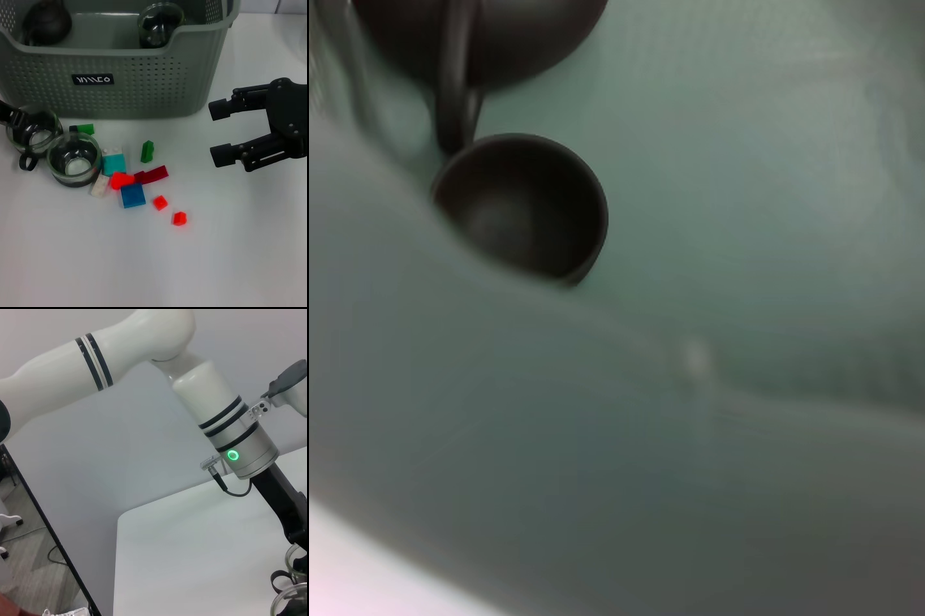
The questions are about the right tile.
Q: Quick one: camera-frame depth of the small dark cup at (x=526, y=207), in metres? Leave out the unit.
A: 0.244
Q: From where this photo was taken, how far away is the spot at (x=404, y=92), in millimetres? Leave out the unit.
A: 249
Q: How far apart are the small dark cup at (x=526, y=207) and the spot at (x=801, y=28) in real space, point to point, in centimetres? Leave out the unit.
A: 12.2
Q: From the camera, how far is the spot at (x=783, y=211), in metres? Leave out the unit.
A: 0.275
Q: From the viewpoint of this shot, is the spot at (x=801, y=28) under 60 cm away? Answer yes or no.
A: Yes
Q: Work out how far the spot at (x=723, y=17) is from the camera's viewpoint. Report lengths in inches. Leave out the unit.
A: 11.2
